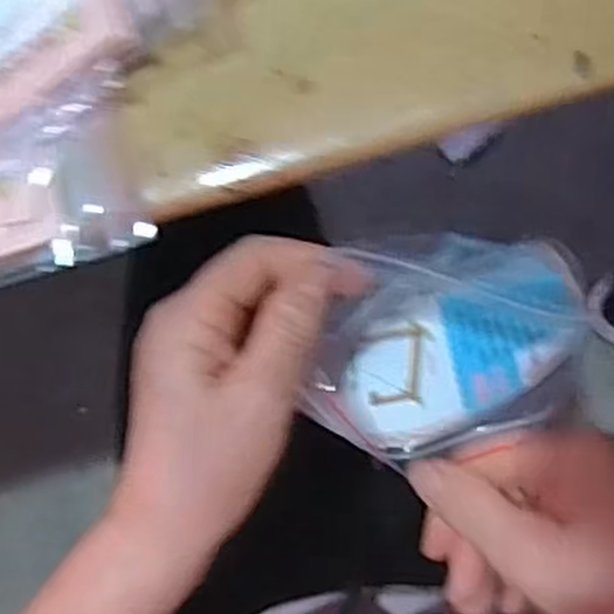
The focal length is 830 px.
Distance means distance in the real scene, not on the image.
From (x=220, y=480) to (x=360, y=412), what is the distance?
9.0 centimetres

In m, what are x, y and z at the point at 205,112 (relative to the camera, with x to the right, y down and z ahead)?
(-0.035, -0.065, 0.296)

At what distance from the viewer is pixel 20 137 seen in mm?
298

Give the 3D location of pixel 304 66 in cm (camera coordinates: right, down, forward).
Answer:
(-0.1, -8.0, 29.5)

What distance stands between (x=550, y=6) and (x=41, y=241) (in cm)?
18.9

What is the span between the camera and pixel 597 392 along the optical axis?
39.02 inches

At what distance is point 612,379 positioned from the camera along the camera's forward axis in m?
0.973

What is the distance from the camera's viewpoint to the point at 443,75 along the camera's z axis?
0.291 meters

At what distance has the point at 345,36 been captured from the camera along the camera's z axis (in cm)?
29.6

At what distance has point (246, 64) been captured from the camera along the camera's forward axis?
0.296m

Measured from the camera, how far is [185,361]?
0.295 m

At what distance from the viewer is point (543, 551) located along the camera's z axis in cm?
28.9

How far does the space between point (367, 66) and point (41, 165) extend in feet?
0.385

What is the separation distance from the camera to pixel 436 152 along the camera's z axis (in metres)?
1.040

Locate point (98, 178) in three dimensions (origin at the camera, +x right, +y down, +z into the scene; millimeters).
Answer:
(-72, -43, 295)

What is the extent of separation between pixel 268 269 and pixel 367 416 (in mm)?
83
